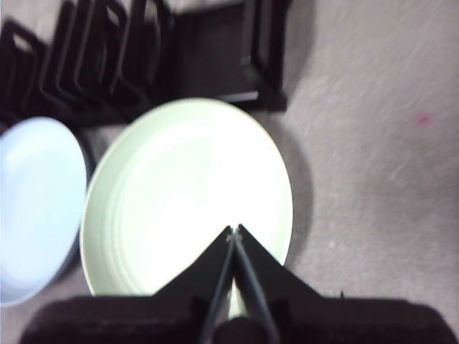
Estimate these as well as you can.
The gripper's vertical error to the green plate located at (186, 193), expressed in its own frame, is 52mm down.
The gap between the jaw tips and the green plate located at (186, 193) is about 163mm.
